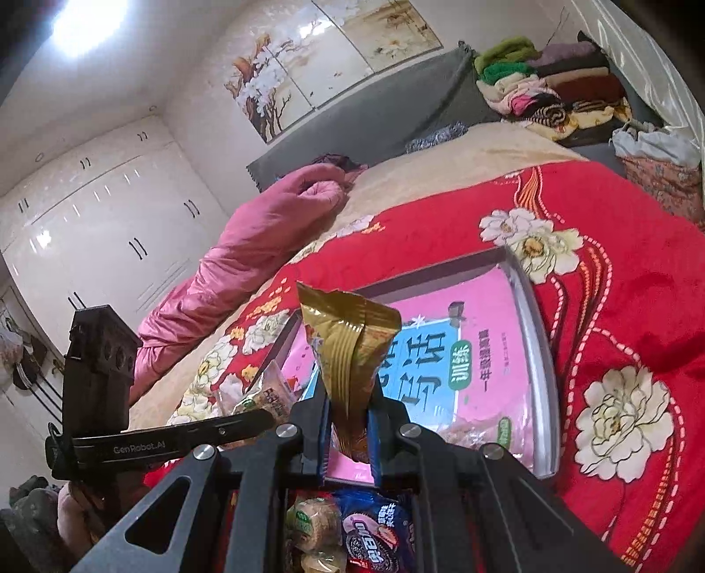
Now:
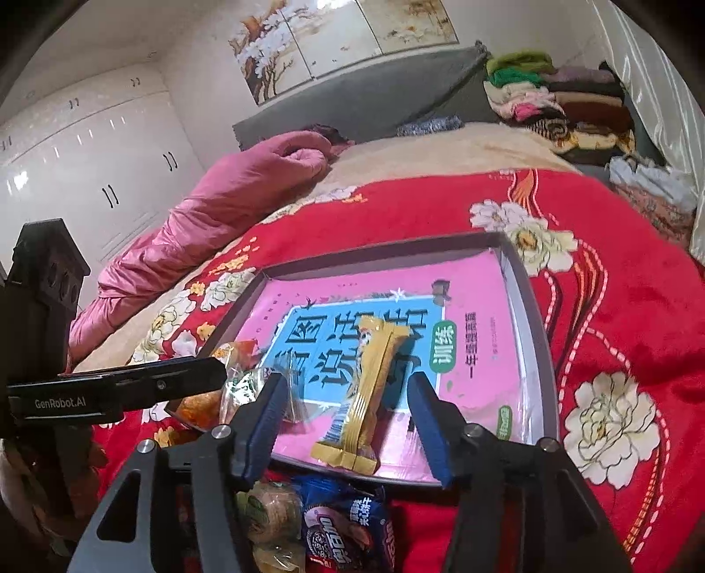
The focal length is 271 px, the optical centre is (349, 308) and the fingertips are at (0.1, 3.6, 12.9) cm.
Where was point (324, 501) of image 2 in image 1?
[358, 509]
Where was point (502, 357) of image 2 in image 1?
[513, 369]
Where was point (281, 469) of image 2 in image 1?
[327, 485]
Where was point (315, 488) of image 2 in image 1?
[351, 499]
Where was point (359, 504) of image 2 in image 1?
[386, 509]
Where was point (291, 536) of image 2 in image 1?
[333, 542]
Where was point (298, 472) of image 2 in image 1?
[338, 487]
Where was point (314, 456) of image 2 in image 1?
[352, 474]
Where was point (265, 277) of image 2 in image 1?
[299, 318]
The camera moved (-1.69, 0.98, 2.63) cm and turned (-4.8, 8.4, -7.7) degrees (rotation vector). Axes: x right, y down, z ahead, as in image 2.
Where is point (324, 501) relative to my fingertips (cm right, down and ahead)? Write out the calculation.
Match in image 1: (358, 509)
Lens distortion: noticeable, but triangulation still works here
With the camera's turn undone = (358, 509) rotated by (4.8, -8.4, 7.7) degrees = (294, 475)
Shift in x = 294 - 324 = -30 px
Pixels from centre = 294 - 349 = -55 px
Depth = (focal length * move right - pixels from centre * move ahead) / shift = (271 * (-1.69) - (-55) * 2.63) / (-30) = (-457.99 - (-144.65)) / (-30) = -313.34 / (-30) = 10.4 cm
Right of the camera ~ -1.2 cm
Down from the camera ~ 9.1 cm
From the fingertips = (right, down, depth) - fingertips = (-1.2, 9.1, 10.4) - (0.1, 3.6, 12.9) = (-1.3, 5.5, -2.5) cm
Between the fingers? no
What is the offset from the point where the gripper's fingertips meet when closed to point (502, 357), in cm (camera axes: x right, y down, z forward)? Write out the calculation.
Match in image 1: (513, 369)
Lens distortion: too large to triangulate
Estimated depth ~ 16.6 cm
Right of the camera ~ 10.7 cm
Down from the camera ~ 3.4 cm
From the fingertips = (right, down, depth) - fingertips = (10.7, 3.4, 16.6) - (0.1, 3.6, 12.9) = (10.6, -0.2, 3.7) cm
Between the fingers? no
